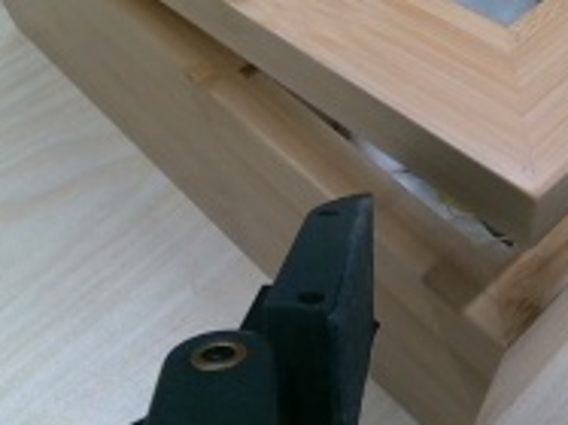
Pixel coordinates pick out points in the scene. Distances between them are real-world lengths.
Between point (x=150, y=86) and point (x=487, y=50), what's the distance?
Roughly 9.5 cm in a straight line.
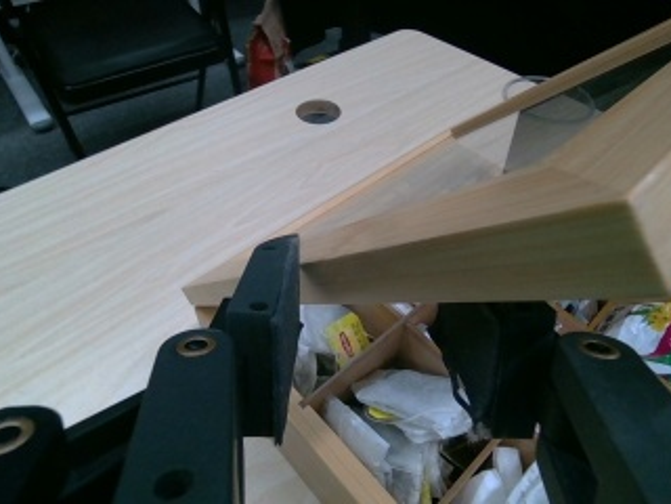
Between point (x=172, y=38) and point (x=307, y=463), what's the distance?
Roughly 108.4 cm in a straight line.
